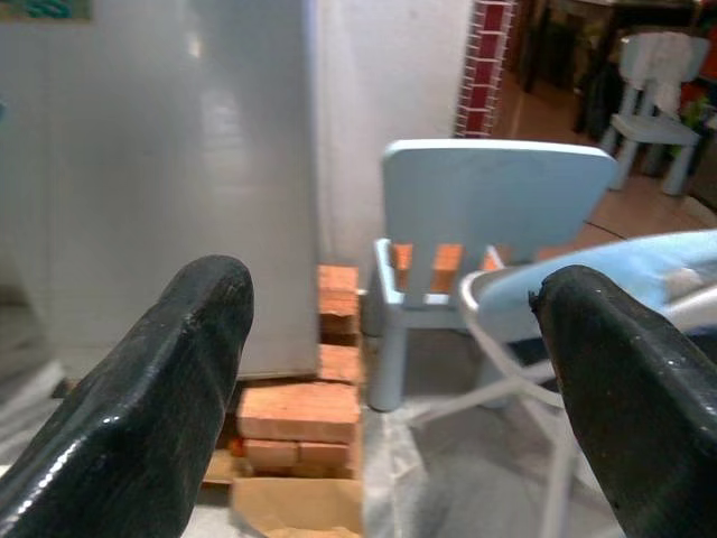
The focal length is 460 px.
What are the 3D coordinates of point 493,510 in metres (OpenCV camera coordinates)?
(0.256, 0.463, 0.848)

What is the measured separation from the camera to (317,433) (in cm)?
80.2

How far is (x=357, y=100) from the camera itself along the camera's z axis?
0.97 m

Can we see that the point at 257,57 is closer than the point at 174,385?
No

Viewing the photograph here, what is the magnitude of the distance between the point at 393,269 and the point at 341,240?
245 mm

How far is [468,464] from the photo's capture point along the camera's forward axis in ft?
3.04

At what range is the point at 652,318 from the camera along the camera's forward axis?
0.243ft

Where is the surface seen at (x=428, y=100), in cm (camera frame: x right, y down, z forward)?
(15.3, -35.3, 97.3)

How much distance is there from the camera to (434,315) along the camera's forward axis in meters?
0.89

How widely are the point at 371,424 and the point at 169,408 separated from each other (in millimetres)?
1002

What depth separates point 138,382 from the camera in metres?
0.06

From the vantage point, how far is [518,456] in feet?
3.08

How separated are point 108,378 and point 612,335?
0.08 metres

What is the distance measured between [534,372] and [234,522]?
0.62 meters

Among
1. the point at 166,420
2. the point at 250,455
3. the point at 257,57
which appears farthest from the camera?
the point at 250,455

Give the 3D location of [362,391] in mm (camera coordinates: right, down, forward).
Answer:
(11, 296, 1051)

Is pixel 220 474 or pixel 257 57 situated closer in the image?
pixel 257 57

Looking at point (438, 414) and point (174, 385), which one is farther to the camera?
point (438, 414)

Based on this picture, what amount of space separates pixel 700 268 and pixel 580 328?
0.38 meters

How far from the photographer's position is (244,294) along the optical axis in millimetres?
94

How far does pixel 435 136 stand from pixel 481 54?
0.19 metres

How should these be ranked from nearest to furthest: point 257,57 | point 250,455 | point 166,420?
1. point 166,420
2. point 257,57
3. point 250,455

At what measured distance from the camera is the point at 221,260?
9.5cm
